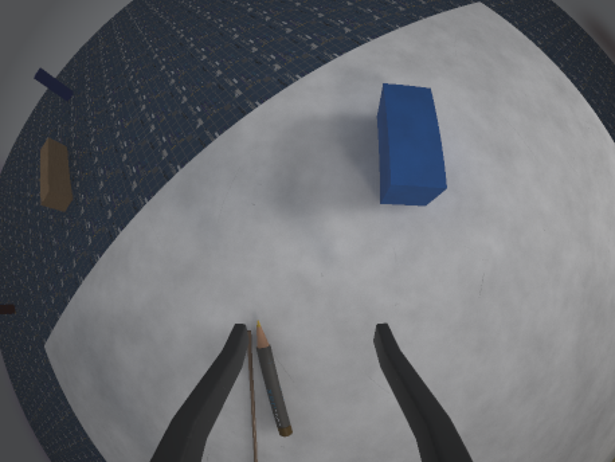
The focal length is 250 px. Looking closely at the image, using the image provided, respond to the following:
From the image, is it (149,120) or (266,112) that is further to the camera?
(149,120)

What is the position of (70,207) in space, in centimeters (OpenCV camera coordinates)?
(-170.0, -16.8, 122.4)

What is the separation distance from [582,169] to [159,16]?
301.3cm

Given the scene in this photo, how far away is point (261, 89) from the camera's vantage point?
3.658 feet

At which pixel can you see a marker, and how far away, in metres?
(271, 383), 0.193 metres

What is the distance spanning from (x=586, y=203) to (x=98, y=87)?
9.313 ft

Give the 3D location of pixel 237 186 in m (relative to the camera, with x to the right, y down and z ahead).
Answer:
(-0.070, -0.045, 0.241)

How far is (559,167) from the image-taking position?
194 millimetres

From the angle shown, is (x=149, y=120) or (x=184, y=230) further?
(x=149, y=120)

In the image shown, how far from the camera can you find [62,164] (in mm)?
1231

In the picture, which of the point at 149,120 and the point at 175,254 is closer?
the point at 175,254

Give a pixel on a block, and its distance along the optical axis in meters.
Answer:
[410,147], 0.170 meters

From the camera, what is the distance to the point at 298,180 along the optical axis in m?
0.233

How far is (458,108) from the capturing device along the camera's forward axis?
0.733 ft

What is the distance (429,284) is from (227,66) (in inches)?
59.46

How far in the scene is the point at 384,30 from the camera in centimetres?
109.8

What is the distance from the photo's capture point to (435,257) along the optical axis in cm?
20.5

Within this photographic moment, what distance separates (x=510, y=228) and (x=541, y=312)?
0.337 ft

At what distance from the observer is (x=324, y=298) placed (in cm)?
21.3
